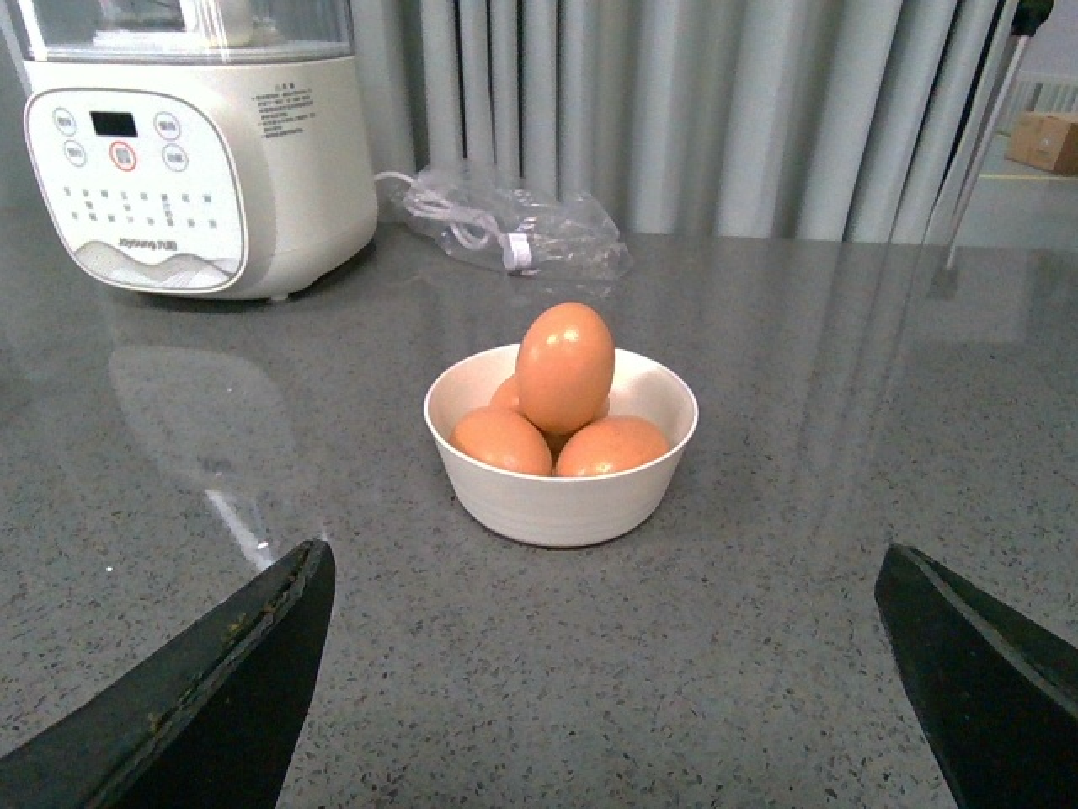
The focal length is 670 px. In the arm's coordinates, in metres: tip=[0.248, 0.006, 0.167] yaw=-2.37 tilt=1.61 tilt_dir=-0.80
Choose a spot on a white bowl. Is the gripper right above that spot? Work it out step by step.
White bowl: pixel (560, 492)
Where the gripper would land: below the picture
Offset right in the picture: about -0.003 m
Offset up in the picture: about 0.127 m
Picture right, in the arm's axes = (cos(yaw), sin(yaw)) = (cos(-2.37), sin(-2.37)) = (-0.717, -0.697)
Picture up, in the arm's axes = (-sin(yaw), cos(yaw)) = (0.697, -0.717)
Move = offset right * picture right + offset up * picture up = -0.003 * (-0.717, -0.697) + 0.127 * (0.697, -0.717) = (0.091, -0.089) m
Target = tip + move = (0.248, 0.006) + (0.091, -0.089) = (0.339, -0.083) m
Length of the move = sqrt(0.091^2 + (-0.089)^2) = 0.127 m
Lined up (within 0.02 m)? 0.127 >= 0.02, so no
